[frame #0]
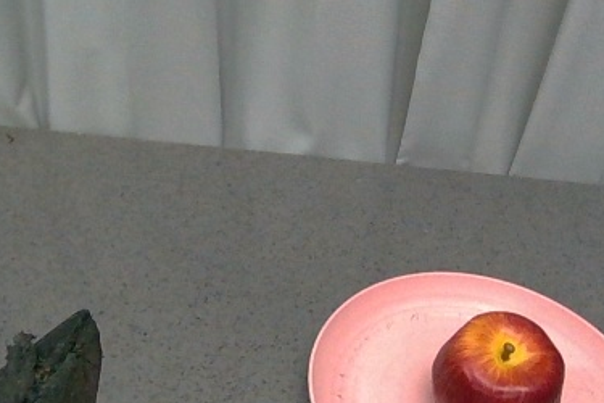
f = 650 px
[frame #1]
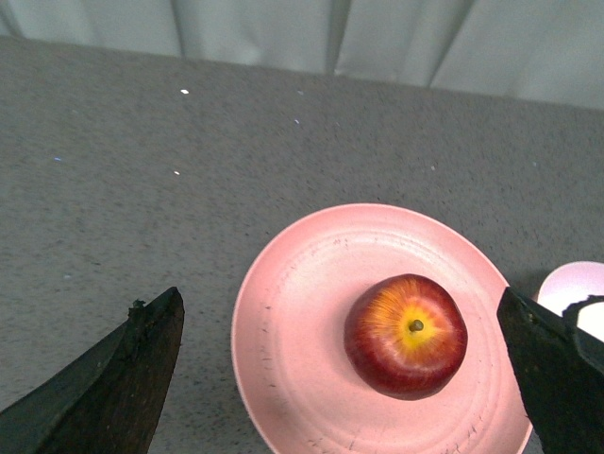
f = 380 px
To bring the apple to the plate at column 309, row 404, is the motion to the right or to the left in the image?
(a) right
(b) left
b

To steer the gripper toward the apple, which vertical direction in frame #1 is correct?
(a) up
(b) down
b

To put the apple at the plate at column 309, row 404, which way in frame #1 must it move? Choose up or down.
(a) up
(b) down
b

